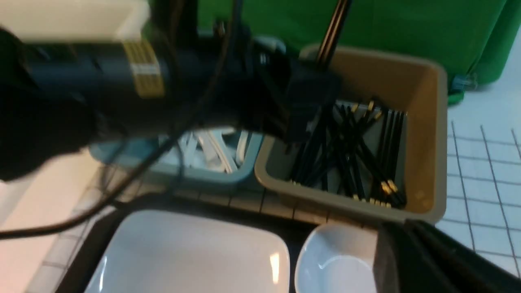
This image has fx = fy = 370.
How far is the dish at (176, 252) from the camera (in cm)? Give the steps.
Actual size: about 23.4 cm
Opposite edges: (105, 251), (287, 251)
Size in pixels = 287 - 105 = 182 px
Distance = focal length * actual size / size in pixels = 370 * 23.4 / 182 = 47.6 cm
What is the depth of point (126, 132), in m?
0.231
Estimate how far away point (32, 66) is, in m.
0.200
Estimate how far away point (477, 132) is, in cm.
60.9
